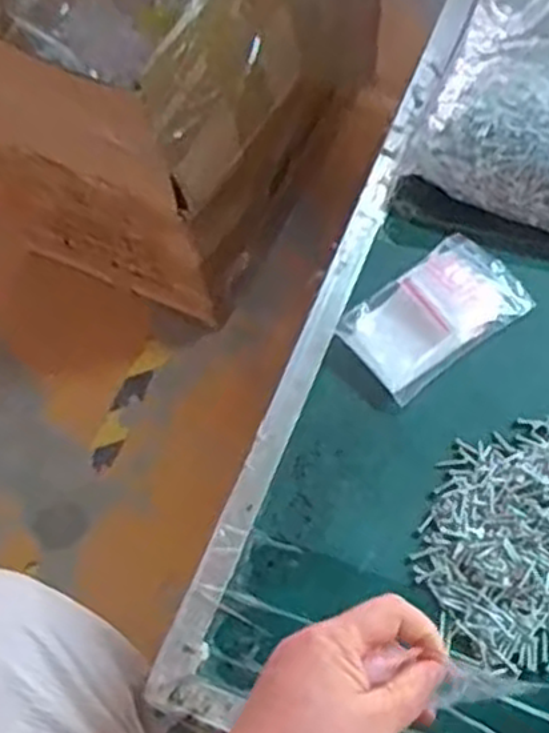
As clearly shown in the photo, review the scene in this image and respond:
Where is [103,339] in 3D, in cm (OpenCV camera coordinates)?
(-27.9, -3.8, 148.6)

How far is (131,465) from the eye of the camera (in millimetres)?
1374

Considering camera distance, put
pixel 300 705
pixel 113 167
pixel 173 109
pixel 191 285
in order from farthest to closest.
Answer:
1. pixel 191 285
2. pixel 113 167
3. pixel 173 109
4. pixel 300 705

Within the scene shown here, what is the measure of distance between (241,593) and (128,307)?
40.06 inches

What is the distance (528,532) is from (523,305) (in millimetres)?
162

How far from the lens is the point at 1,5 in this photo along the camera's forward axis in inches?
52.75

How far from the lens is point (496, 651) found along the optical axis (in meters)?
0.474

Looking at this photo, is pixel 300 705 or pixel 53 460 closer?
pixel 300 705

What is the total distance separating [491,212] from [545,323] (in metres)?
0.093

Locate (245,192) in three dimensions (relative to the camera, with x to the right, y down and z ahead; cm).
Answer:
(-3.8, -24.3, 131.9)

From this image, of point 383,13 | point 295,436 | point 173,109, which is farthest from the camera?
point 383,13

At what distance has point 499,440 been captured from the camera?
0.541m

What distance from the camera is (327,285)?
0.609m

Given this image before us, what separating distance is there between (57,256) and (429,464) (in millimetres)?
1092

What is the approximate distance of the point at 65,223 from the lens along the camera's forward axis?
1.450m

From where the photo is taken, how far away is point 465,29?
0.702 metres

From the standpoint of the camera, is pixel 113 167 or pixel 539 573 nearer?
pixel 539 573

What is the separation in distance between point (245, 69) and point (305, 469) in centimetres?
79.2

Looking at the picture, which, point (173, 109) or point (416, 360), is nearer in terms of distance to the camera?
point (416, 360)

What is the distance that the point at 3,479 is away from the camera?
146.8cm

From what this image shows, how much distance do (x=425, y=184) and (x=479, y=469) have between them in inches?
8.42

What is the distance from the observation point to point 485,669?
470 mm

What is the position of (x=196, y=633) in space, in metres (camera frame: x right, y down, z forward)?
(-0.046, 0.158, 0.503)
